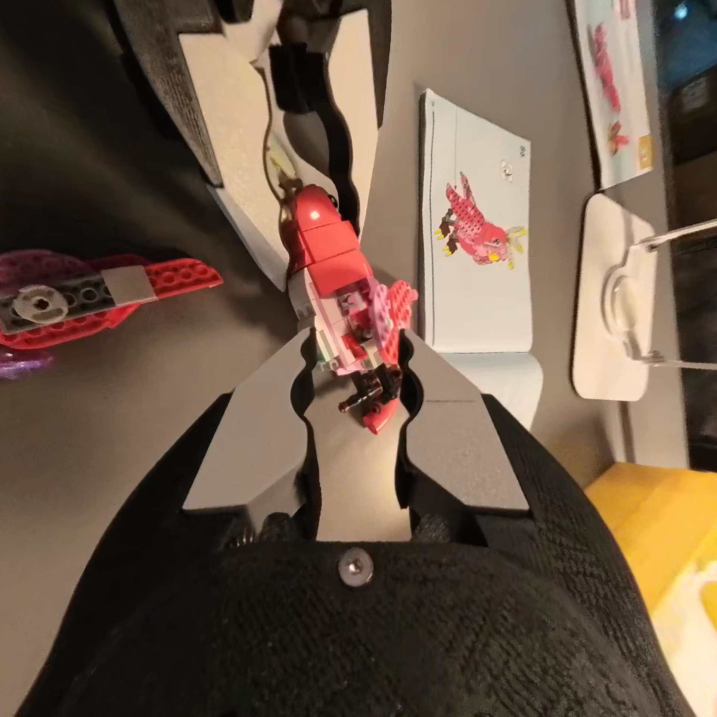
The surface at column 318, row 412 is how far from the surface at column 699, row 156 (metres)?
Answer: They're about 3.048 metres apart.
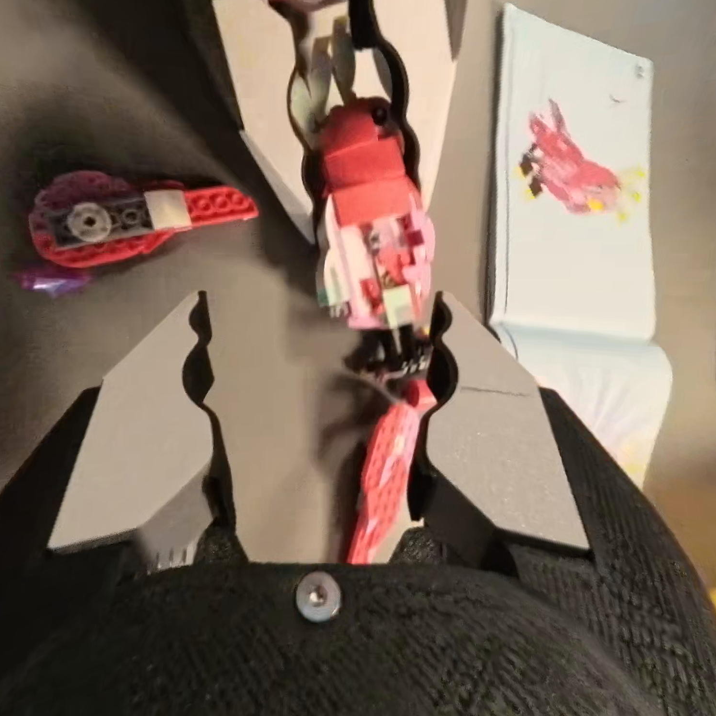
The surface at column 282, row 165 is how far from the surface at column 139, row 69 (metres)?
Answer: They're about 0.092 metres apart.
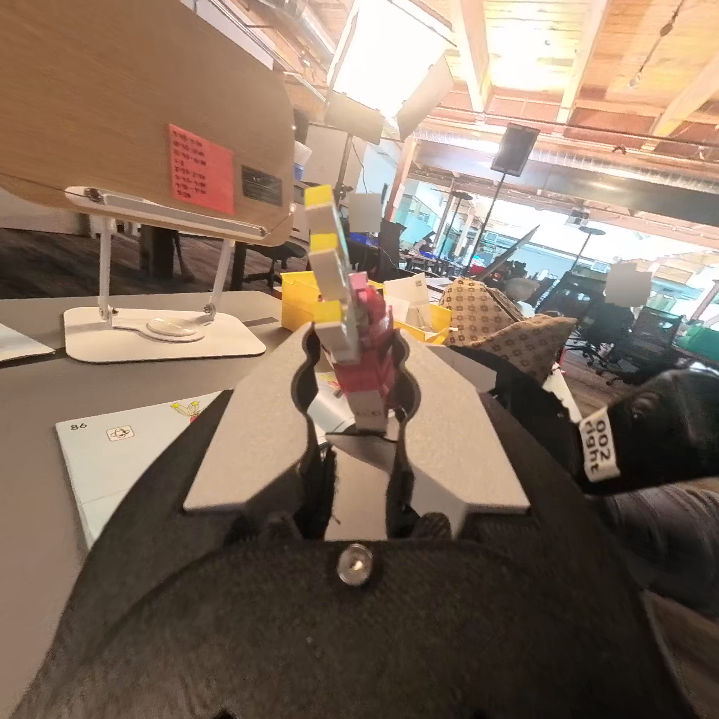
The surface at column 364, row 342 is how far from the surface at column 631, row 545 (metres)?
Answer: They're about 0.271 metres apart.
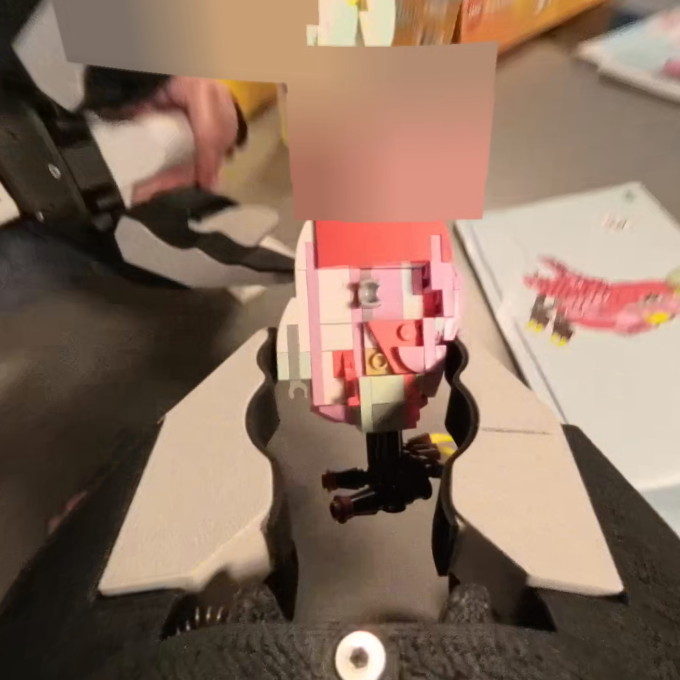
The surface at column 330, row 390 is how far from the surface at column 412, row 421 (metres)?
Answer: They're about 0.025 metres apart.
